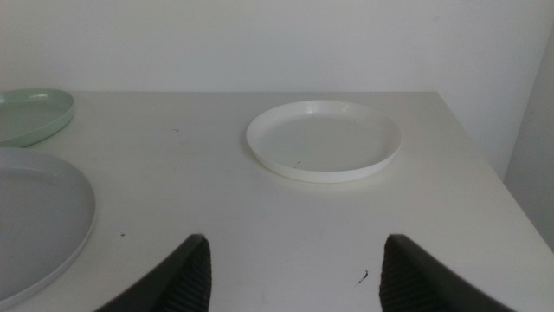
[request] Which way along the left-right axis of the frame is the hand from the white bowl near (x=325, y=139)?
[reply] Left
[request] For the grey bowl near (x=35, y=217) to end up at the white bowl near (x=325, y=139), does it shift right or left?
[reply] Right
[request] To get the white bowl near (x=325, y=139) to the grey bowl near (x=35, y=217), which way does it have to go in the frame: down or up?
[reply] Down
